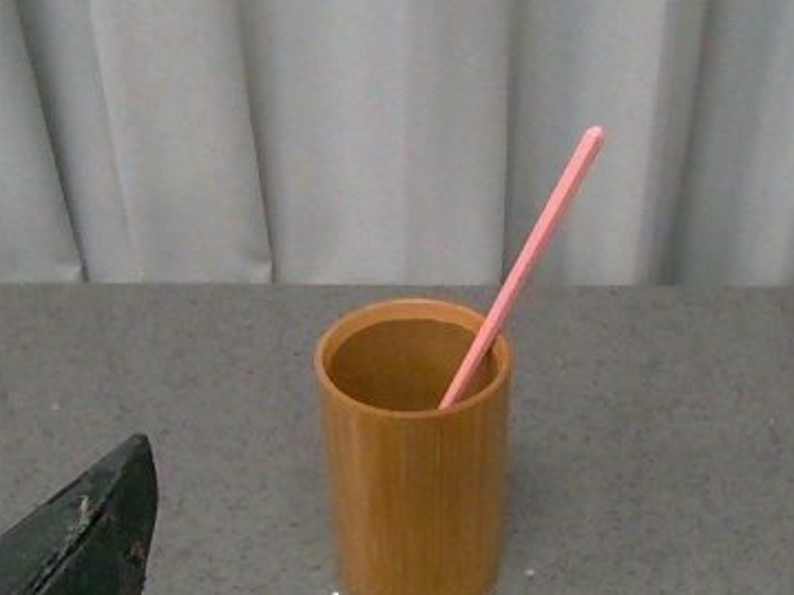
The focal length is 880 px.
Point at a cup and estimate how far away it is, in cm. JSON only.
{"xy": [414, 465], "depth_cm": 34.9}
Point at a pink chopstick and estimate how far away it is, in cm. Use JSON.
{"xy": [571, 178], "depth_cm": 36.1}
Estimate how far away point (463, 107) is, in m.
0.586
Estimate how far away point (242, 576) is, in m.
0.428
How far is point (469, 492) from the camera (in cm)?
36.7
